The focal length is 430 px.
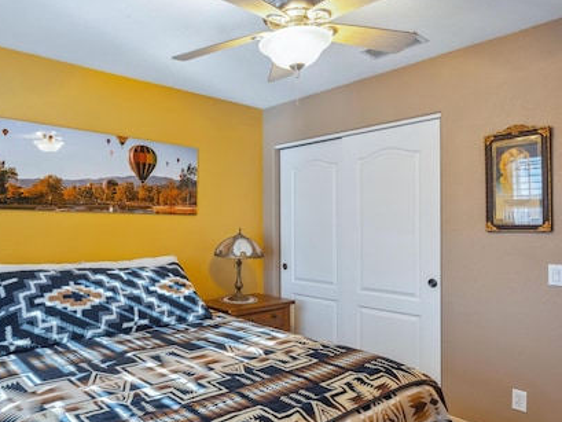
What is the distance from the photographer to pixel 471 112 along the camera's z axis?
2.78 m

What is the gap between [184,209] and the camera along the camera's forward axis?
3.28 meters

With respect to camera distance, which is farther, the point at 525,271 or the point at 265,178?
the point at 265,178

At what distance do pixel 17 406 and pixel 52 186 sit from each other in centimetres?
167

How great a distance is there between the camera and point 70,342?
6.13 ft

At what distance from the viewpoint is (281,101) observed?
3.74 metres

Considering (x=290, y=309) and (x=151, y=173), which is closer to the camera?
(x=151, y=173)

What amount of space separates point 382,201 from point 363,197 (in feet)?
0.52

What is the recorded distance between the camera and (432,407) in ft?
5.51

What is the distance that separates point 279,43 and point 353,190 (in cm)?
177

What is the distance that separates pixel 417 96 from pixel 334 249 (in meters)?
1.24

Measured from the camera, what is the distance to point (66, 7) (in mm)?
2005

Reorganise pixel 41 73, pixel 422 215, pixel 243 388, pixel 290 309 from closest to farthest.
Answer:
pixel 243 388 < pixel 41 73 < pixel 422 215 < pixel 290 309

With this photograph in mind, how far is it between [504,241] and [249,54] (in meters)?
1.85

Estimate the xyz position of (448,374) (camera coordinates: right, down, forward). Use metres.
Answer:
(1.03, 1.03, 2.83)

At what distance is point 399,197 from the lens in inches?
122

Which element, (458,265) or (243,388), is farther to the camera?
(458,265)

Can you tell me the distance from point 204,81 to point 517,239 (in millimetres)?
2251

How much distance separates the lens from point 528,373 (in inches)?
100

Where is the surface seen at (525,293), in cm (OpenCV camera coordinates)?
(133, 46, 257)

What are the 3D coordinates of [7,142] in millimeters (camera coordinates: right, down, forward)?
(-1626, -411, 2367)

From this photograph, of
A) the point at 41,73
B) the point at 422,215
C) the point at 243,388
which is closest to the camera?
the point at 243,388

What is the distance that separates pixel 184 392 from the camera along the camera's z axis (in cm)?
139
